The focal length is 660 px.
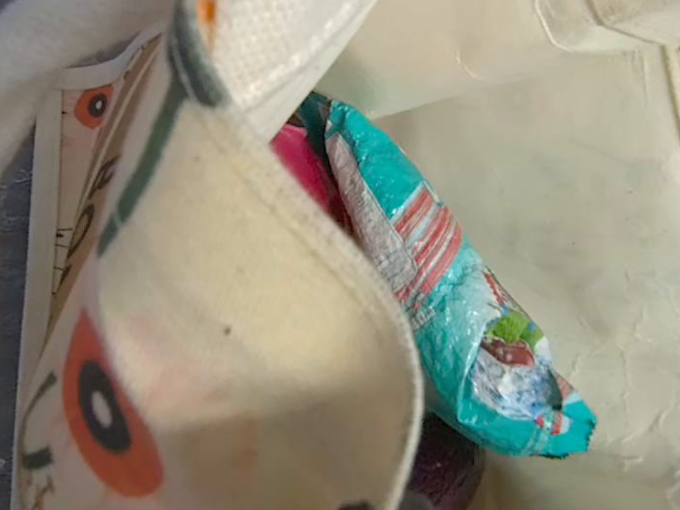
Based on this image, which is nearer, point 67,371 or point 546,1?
point 67,371

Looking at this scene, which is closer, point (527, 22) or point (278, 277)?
point (278, 277)

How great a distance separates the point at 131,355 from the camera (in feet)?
0.32

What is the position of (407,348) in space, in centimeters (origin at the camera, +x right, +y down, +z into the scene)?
(0.9, 1.1, 8.6)

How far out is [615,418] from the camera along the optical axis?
0.31m

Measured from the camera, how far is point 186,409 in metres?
0.10

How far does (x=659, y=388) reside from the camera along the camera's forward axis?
0.29 metres

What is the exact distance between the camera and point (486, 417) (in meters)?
0.23

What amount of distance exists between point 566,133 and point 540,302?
77 mm

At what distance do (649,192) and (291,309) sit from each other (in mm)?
215

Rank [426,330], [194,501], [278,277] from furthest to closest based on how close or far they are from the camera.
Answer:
[426,330] > [194,501] > [278,277]

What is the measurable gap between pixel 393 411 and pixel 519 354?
153mm

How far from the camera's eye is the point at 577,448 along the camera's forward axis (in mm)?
257

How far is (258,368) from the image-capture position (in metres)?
0.09

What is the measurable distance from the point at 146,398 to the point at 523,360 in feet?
0.53

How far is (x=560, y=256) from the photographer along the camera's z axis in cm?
28.7

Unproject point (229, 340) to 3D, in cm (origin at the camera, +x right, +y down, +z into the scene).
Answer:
(-1.5, 1.0, 9.1)

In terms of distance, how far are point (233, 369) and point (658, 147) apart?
8.31 inches

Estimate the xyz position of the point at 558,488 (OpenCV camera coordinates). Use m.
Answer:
(0.099, 0.097, 0.307)

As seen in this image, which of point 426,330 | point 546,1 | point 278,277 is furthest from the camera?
point 426,330

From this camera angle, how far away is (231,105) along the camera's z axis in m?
0.07

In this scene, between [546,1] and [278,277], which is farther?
[546,1]

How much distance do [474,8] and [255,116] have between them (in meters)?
0.13
